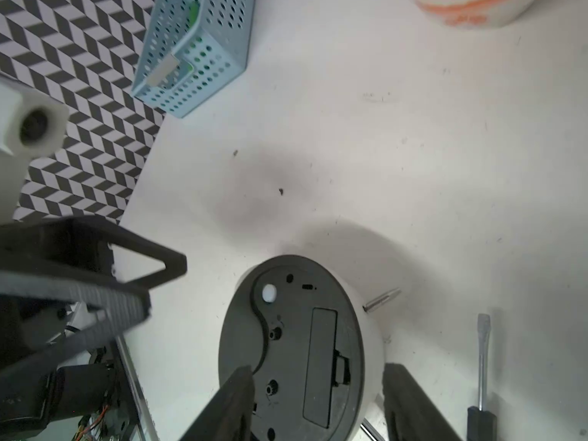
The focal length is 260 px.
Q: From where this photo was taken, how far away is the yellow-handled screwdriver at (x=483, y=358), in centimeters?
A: About 13.5 cm.
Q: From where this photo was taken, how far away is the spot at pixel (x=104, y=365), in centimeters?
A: About 36.5 cm.
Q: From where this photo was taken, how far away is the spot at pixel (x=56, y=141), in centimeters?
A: About 16.1 cm.
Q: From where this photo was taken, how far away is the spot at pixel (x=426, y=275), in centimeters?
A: About 16.4 cm.
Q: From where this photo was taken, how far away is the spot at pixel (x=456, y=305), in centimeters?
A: About 15.0 cm.
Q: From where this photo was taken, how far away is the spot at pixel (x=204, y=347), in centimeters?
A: About 27.5 cm.
